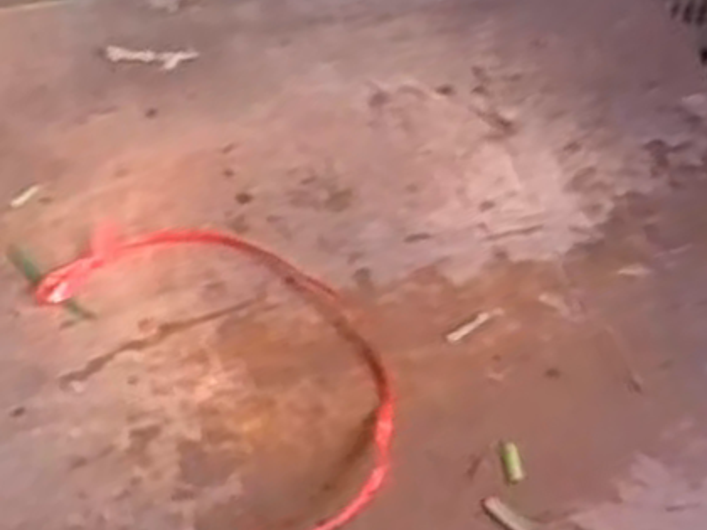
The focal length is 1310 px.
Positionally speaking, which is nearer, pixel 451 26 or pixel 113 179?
pixel 113 179

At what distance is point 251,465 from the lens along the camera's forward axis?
1.718ft

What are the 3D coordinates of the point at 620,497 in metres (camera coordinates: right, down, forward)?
(0.105, 0.092, 0.508)

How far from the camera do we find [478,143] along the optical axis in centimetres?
64.2

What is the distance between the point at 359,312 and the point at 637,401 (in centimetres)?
12.7

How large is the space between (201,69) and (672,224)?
10.05 inches

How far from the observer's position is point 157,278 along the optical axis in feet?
1.932

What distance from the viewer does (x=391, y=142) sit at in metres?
0.642

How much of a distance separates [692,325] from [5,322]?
0.300m

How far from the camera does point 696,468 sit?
51.7cm

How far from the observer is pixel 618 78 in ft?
2.196

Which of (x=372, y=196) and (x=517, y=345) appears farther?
(x=372, y=196)

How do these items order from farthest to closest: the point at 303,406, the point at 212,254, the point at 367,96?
the point at 367,96, the point at 212,254, the point at 303,406

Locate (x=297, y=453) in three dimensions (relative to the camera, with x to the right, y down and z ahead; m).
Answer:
(-0.023, 0.076, 0.527)

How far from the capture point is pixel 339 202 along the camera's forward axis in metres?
0.616

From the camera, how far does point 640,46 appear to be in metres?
0.690

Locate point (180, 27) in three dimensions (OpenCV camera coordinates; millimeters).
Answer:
(-92, -127, 710)

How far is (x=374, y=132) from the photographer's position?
25.50 inches

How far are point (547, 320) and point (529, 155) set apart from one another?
103mm

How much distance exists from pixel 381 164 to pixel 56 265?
0.159m

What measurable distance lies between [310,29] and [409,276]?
0.597 feet

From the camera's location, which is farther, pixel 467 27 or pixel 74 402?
pixel 467 27

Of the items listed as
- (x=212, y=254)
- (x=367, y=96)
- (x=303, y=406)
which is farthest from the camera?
(x=367, y=96)
